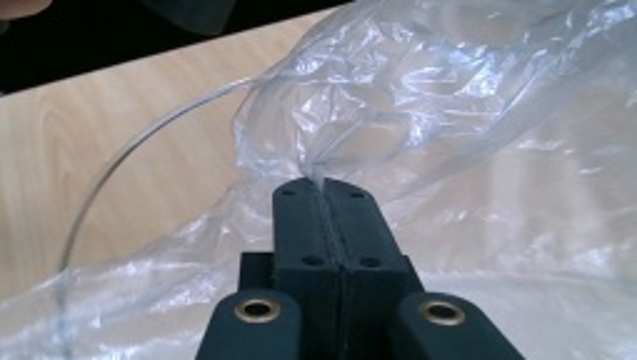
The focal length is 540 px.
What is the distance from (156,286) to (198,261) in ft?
0.098

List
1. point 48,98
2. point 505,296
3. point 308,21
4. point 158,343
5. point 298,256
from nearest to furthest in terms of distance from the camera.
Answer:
point 298,256
point 158,343
point 505,296
point 48,98
point 308,21

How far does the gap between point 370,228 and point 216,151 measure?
1.092 ft

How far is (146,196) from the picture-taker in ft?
1.238

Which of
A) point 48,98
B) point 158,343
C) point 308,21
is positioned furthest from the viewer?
point 308,21

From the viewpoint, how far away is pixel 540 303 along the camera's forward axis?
1.045 feet

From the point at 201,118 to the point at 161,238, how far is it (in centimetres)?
13.1

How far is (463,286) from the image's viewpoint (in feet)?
1.061

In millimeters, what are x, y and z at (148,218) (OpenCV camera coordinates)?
(-116, 26, 361)

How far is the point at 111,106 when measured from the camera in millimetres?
453

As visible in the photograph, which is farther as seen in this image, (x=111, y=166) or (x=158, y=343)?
(x=111, y=166)

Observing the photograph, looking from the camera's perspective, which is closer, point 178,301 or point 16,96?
point 178,301

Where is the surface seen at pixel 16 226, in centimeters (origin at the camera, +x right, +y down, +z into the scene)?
(-20.6, 3.1, 35.1)

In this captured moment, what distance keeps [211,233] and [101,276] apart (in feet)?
0.238

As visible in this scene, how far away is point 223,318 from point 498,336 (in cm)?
3.5

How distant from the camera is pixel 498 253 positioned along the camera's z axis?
1.109 feet

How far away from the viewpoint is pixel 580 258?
0.340 meters

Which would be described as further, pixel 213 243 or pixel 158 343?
pixel 213 243

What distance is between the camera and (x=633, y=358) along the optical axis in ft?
0.971

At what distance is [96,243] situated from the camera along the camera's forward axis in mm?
342

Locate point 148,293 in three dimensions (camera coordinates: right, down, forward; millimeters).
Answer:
(-101, 68, 314)

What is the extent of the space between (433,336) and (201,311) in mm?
257

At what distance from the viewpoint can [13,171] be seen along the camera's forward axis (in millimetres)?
390
